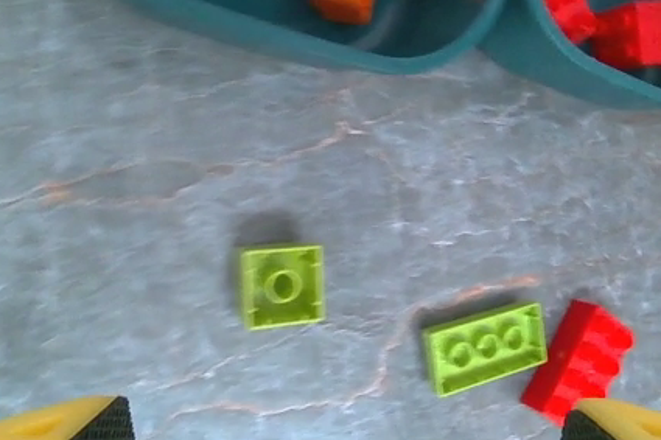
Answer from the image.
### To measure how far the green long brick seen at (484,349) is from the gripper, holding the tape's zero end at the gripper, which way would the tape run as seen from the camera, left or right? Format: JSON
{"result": "right"}

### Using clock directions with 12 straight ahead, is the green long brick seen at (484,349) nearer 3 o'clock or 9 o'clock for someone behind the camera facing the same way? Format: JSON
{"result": "3 o'clock"}

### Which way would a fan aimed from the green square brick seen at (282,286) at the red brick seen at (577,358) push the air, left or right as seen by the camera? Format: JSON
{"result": "right"}

